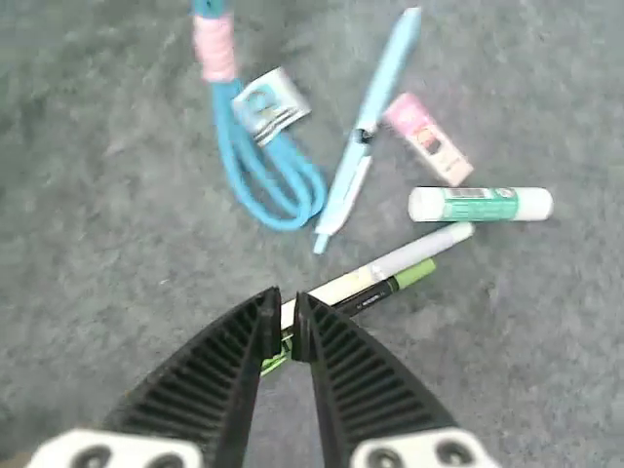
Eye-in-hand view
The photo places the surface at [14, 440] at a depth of 22.0 cm.
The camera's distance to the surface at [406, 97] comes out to 23.8 cm.
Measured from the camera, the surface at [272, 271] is 24.2 cm away.
